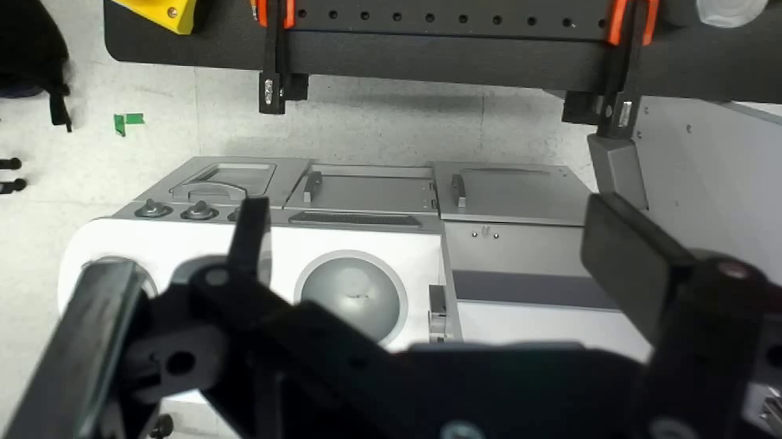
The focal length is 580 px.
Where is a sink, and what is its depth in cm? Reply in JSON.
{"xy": [351, 300], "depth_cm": 86.0}
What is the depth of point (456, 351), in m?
0.100
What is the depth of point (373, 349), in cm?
8.9
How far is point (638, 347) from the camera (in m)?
0.625
